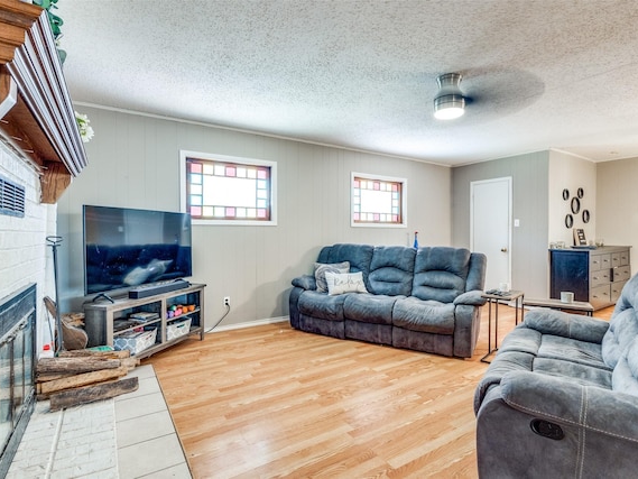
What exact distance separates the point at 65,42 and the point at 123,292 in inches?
76.2

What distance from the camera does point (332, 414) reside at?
7.41ft

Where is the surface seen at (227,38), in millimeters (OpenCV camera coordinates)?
(-577, -1265, 2273)

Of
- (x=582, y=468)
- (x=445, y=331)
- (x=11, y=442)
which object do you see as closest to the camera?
(x=582, y=468)

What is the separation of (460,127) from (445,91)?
4.72ft

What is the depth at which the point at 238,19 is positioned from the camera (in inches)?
81.4

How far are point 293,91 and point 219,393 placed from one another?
2.48 metres

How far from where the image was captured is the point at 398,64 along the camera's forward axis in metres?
2.57

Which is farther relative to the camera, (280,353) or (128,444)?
(280,353)

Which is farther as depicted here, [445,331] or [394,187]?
[394,187]

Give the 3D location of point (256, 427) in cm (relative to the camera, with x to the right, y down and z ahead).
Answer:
(-37, 111, 211)

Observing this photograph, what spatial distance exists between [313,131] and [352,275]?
1801 mm

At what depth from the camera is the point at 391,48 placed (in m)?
2.35

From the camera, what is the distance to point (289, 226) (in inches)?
185

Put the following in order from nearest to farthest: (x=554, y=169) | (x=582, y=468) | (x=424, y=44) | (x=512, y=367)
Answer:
(x=582, y=468), (x=512, y=367), (x=424, y=44), (x=554, y=169)

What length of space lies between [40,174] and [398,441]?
2611 millimetres

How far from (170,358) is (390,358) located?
2.01m

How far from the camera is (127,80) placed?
9.55 feet

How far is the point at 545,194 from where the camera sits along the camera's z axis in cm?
512

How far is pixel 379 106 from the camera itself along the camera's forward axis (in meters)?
3.46

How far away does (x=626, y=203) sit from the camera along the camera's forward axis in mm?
5738

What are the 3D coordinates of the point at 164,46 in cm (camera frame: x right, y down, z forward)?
(-101, -127, 238)

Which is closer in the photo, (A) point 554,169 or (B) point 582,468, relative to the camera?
(B) point 582,468
